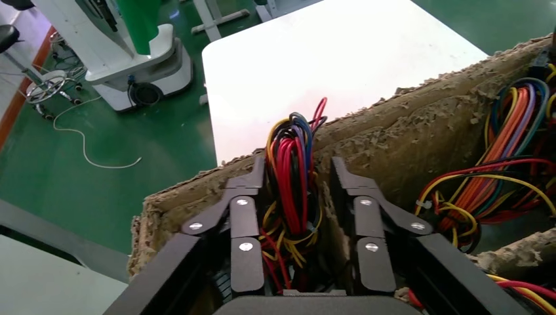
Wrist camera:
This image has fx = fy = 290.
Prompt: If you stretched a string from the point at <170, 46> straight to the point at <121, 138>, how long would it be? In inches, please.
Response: 29.0 in

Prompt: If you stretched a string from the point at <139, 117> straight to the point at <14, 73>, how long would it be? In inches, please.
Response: 65.0 in

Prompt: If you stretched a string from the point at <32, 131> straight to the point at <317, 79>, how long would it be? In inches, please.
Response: 116.1 in

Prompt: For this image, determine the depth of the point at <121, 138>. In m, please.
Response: 2.000 m

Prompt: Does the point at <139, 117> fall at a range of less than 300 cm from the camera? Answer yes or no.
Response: Yes

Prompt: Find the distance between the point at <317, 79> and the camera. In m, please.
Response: 0.680 m

